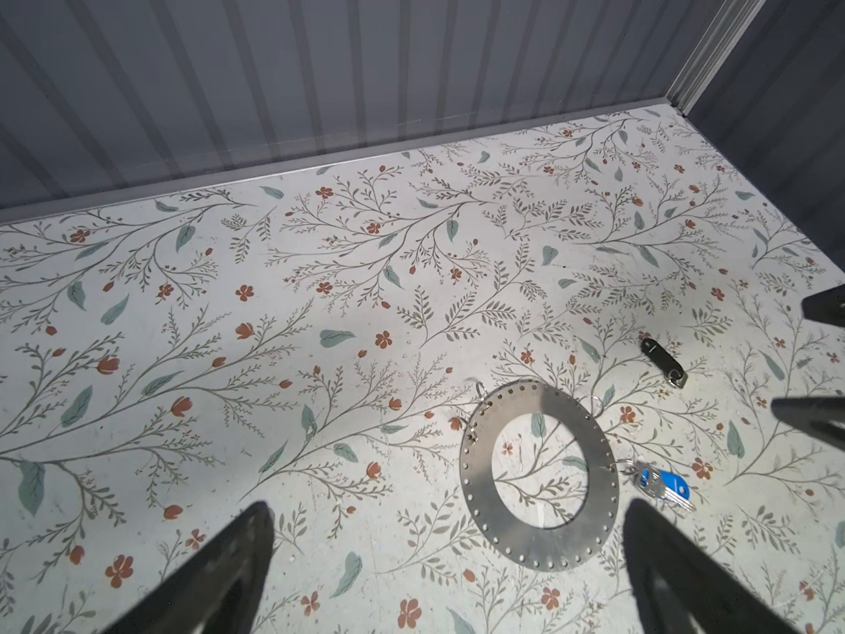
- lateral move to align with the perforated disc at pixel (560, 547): right: 9.2 centimeters
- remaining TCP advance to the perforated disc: 11.3 centimeters
